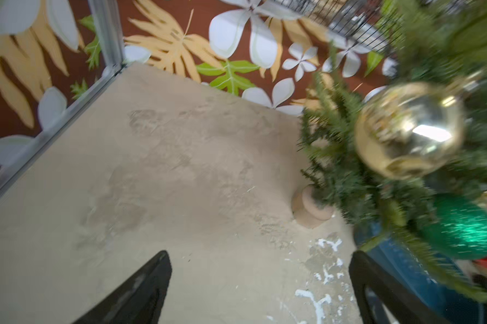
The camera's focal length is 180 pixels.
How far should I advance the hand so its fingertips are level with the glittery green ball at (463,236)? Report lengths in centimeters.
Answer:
5.0 centimeters.
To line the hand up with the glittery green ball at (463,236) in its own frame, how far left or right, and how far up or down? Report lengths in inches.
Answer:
Right: 6.9 inches; down: 1.6 inches.
